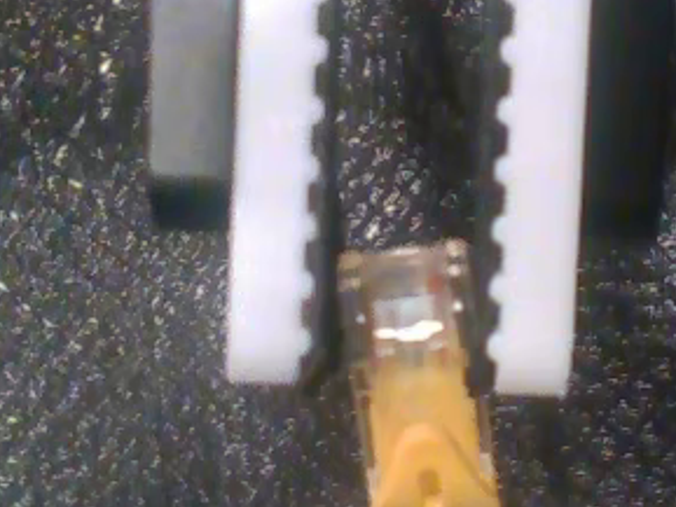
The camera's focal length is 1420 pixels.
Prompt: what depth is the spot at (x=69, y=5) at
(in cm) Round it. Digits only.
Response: 42

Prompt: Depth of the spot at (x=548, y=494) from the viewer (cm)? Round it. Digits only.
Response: 38

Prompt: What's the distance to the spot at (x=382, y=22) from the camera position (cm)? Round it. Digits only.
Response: 40

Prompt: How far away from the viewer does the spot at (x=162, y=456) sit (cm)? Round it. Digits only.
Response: 40

